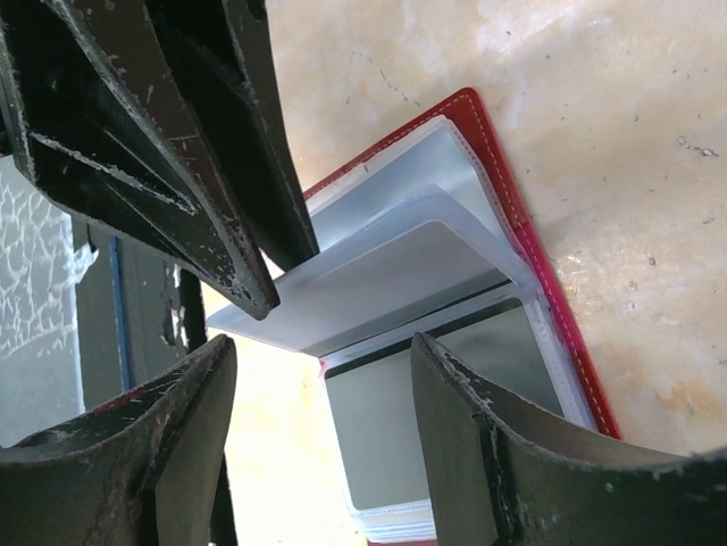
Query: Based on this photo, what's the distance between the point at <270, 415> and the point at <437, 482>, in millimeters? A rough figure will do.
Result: ~139 millimetres.
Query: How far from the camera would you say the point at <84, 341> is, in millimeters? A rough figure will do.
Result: ~329 millimetres.
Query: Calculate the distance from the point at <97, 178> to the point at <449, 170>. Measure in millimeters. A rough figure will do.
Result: ~115 millimetres.
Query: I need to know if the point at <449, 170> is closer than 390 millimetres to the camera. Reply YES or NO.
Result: YES.
